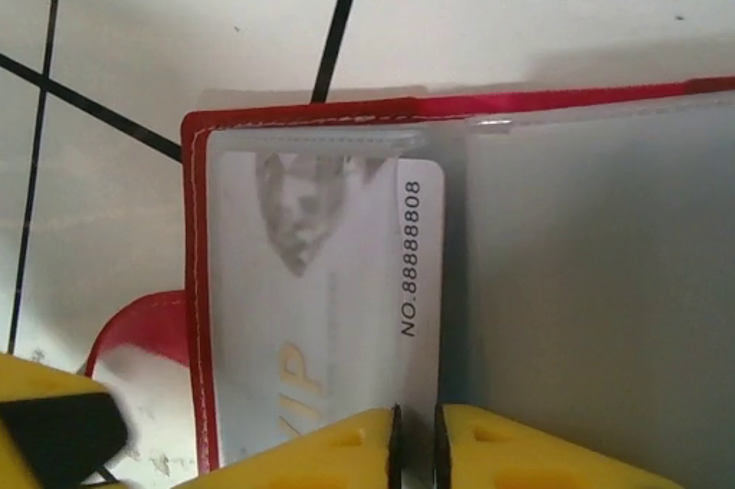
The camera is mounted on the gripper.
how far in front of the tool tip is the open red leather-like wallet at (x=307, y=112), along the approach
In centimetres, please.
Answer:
4.4 centimetres.
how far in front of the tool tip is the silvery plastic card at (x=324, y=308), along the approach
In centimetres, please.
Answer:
1.7 centimetres.
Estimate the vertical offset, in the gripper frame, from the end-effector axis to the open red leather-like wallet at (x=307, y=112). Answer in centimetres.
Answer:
4.2 centimetres up.
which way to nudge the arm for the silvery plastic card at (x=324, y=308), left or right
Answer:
Left.
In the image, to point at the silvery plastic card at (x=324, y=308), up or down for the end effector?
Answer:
Up.
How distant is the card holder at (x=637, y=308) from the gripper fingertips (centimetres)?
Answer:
4.1 centimetres.
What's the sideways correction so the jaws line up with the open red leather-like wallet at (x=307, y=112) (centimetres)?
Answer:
2.2 centimetres left.
